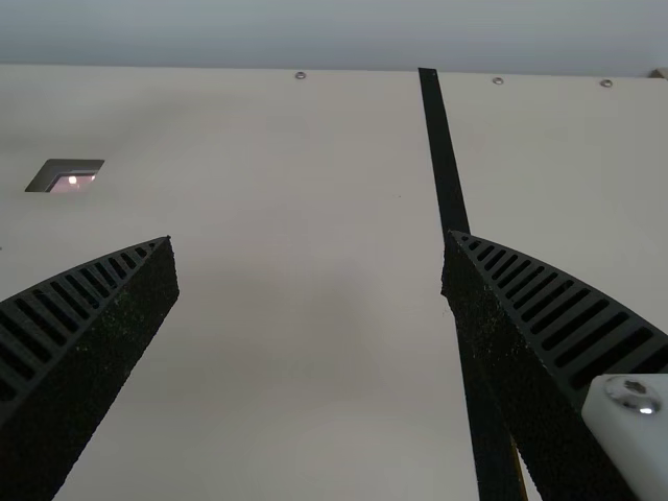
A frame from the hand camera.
greater camera distance (the spot at pixel (419, 34), the spot at pixel (359, 116))	the spot at pixel (419, 34)
excess range of the spot at pixel (123, 45) relative to the spot at pixel (66, 361)	0.52 m
the spot at pixel (261, 395) depth estimate	0.27 m
measured depth of the spot at pixel (561, 73)	0.58 m
measured depth of the spot at pixel (448, 448)	0.25 m
